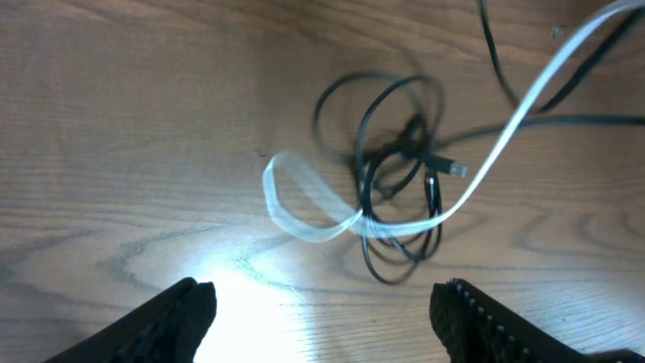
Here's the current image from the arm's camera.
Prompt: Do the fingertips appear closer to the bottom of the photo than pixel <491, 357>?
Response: no

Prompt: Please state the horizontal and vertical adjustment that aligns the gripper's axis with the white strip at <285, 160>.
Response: left: 0.039 m and down: 0.051 m

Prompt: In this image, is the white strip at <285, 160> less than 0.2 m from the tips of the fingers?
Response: no

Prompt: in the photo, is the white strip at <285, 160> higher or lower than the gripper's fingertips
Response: higher

